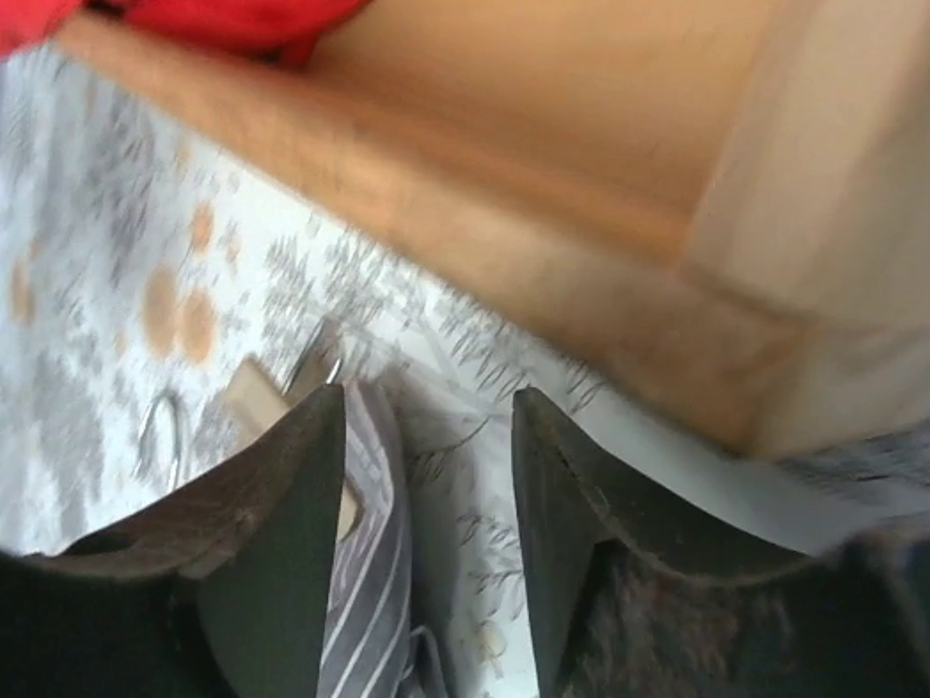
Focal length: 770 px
Q1. The clip at pixel (265, 398) right of jaws? (Y/N)
A1. N

Q2. is the striped cloth at pixel (373, 588) on the right or left of the robot hand in this shot?
A2. left

Q3. To get the striped cloth at pixel (373, 588) to the clip at pixel (265, 398), which way does it have to go in the frame: down or up?
A3. up

